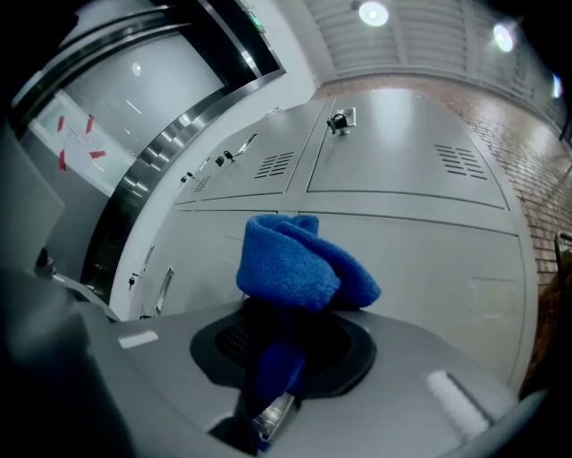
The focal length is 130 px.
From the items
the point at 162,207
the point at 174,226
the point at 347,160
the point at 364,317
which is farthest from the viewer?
the point at 162,207

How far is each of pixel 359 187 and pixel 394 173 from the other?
49 mm

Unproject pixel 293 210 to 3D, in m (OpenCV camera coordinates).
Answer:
(0.009, -0.022, 0.165)

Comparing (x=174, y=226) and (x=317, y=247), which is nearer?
(x=317, y=247)

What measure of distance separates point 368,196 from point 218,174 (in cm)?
38.5

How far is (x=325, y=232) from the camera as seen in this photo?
133 millimetres

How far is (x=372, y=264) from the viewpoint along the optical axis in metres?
0.100

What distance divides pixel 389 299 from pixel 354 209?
0.088 meters

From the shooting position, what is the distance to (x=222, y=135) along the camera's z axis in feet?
2.297

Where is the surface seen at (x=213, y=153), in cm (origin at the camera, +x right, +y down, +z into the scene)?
(-36.2, -37.2, 57.1)

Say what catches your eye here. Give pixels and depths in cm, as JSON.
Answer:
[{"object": "cloth", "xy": [298, 259], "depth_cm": 7.5}]

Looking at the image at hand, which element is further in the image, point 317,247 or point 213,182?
point 213,182

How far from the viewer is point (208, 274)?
0.178m

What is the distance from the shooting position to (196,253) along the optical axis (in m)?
0.218

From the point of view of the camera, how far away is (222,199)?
26.5 centimetres

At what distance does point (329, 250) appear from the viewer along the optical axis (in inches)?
3.23

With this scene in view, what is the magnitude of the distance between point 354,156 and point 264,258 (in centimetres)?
18.2

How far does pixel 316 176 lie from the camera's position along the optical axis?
176mm
